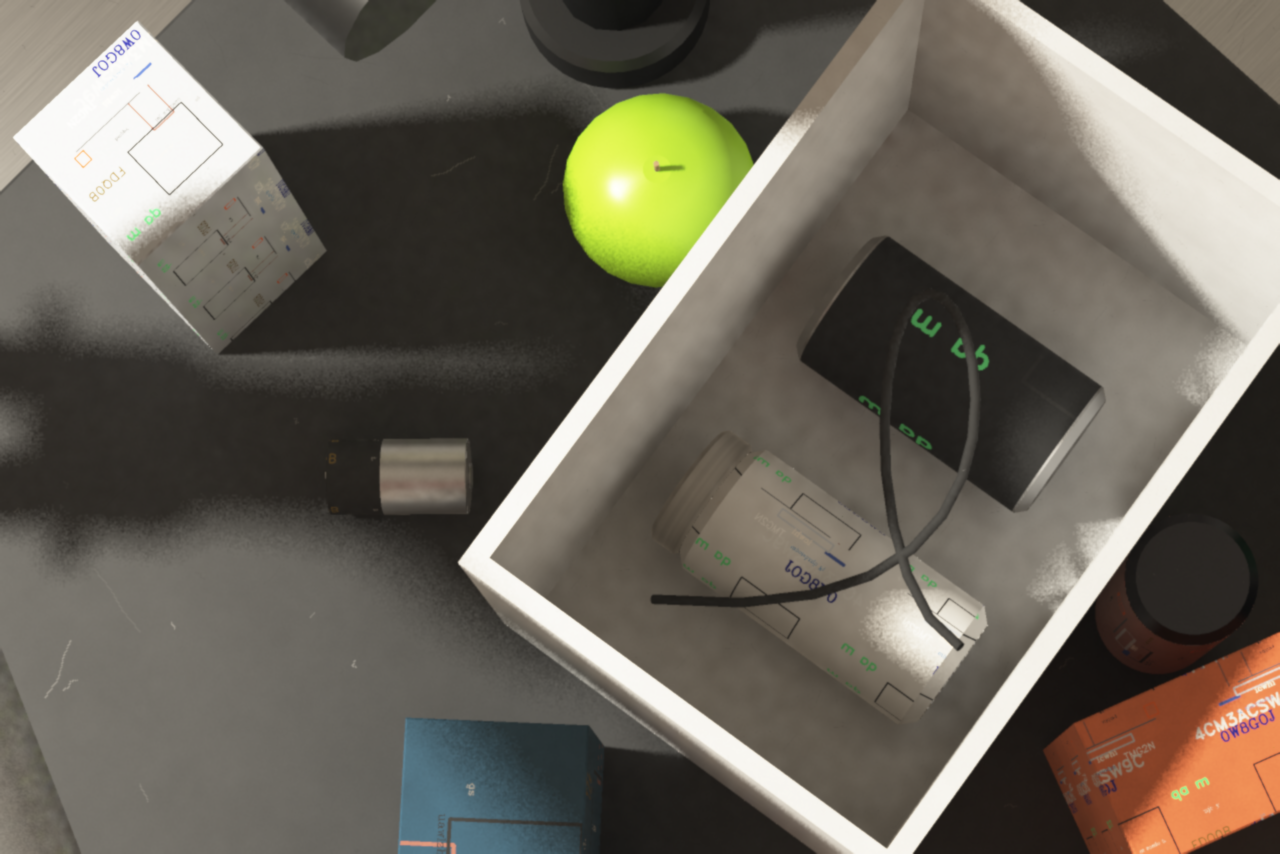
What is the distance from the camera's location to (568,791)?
134.5 cm

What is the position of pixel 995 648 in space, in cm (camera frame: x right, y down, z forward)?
(15.5, 9.6, 146.7)

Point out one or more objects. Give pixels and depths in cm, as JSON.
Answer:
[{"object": "can", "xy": [935, 377], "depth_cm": 142.2}]

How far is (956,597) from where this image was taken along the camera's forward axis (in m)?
1.422

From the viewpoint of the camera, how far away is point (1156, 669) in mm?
1441

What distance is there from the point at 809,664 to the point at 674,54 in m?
0.276

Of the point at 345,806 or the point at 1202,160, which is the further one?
the point at 345,806

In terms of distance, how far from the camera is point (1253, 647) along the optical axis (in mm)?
1311

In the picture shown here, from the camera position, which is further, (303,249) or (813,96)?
(303,249)

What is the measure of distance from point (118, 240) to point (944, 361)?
351mm

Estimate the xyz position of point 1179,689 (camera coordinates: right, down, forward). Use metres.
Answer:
(0.210, 0.102, 1.310)

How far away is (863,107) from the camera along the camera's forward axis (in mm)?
1380

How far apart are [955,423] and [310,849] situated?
1.103ft

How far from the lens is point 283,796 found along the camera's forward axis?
4.830 feet

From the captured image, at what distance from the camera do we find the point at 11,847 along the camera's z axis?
1.018 meters

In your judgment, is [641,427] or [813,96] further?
[641,427]

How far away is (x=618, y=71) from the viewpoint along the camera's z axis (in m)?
1.487

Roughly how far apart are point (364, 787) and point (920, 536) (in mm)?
276
